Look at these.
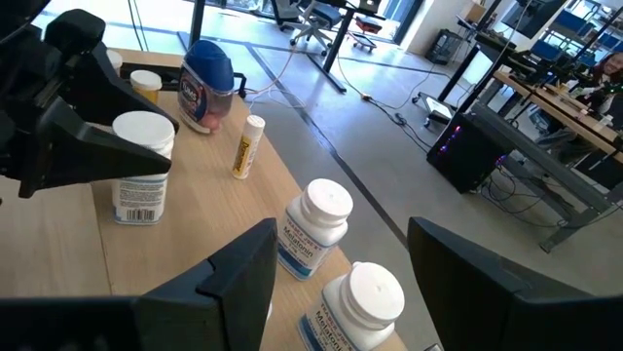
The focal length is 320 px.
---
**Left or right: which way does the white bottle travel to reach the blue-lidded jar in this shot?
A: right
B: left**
B: left

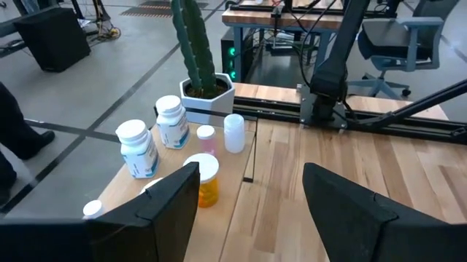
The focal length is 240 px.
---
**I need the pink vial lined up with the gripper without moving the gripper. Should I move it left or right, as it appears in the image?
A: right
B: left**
A: right

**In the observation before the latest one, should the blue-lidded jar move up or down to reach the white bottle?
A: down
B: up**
A: down

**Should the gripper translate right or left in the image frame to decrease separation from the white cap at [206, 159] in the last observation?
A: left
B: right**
A: left

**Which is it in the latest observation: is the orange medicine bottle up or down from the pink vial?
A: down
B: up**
A: down

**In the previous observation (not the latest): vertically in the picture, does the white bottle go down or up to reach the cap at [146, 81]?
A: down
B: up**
B: up

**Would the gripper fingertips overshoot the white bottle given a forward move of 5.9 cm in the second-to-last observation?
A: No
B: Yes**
A: No

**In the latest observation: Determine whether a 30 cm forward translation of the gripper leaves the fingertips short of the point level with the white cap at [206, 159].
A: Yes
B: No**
B: No

